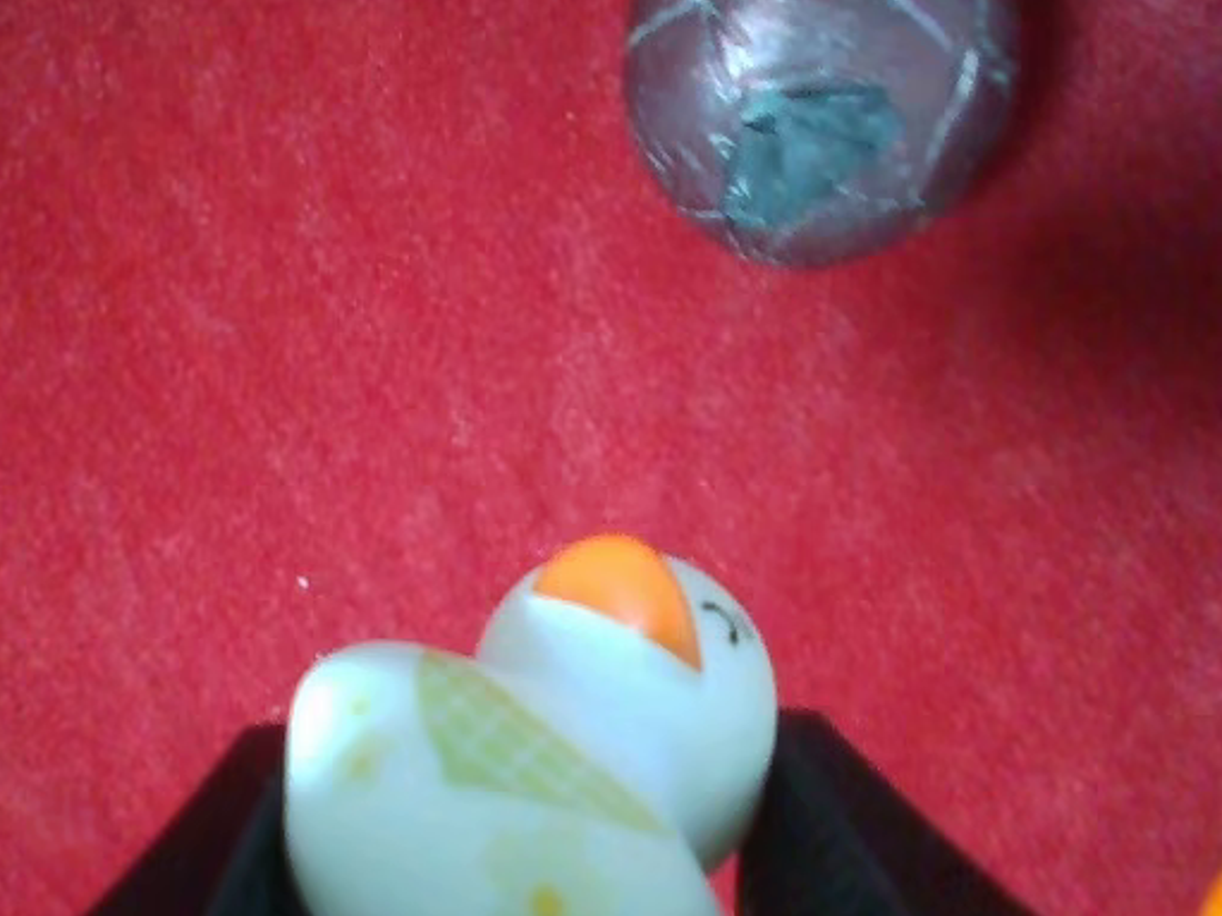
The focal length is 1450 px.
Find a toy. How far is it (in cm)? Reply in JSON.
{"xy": [515, 816], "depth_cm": 9.3}
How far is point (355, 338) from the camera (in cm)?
27.8
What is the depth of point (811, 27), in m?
0.198
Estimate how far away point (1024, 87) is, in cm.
24.6
